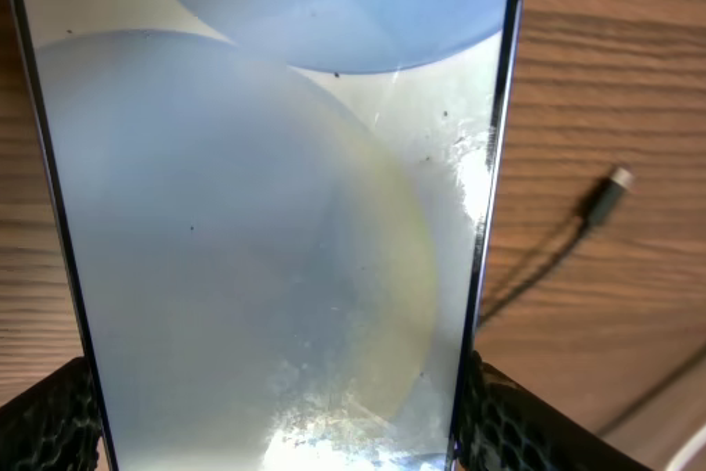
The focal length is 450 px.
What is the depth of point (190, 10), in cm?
6.6
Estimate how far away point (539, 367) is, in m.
0.285
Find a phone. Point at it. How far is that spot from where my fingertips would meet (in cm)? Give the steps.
Where the fingertips would meet: pixel (283, 381), depth ≈ 9.5 cm
Phone: pixel (269, 105), depth ≈ 7.2 cm
Ahead = object depth - fingertip depth = 7.2 - 9.5 = -2.3 cm
Right of the fingertips ≈ -0.2 cm
Down from the fingertips ≈ -5.2 cm
Straight-line distance = √(ahead² + right² + down²) = √((-2.3)² + (-0.2)² + (-5.2)²) = 5.7 cm
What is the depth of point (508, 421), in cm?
7.4
